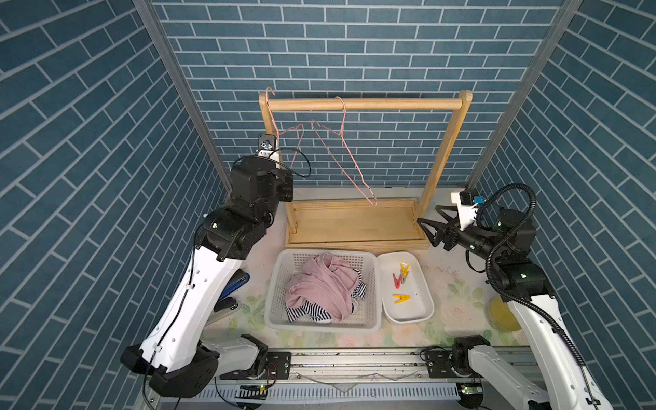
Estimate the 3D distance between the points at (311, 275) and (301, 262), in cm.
10.4
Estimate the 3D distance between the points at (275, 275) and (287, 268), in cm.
6.9
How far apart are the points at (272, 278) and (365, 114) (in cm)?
69.6
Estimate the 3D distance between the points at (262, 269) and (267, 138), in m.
0.62
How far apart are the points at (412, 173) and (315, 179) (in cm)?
47.6
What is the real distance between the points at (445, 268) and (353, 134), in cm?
64.8
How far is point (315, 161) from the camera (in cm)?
116.5
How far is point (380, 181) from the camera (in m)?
1.26
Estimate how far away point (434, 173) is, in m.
0.84
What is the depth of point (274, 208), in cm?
47.4
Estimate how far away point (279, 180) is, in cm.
53.2
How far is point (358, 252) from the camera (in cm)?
89.7
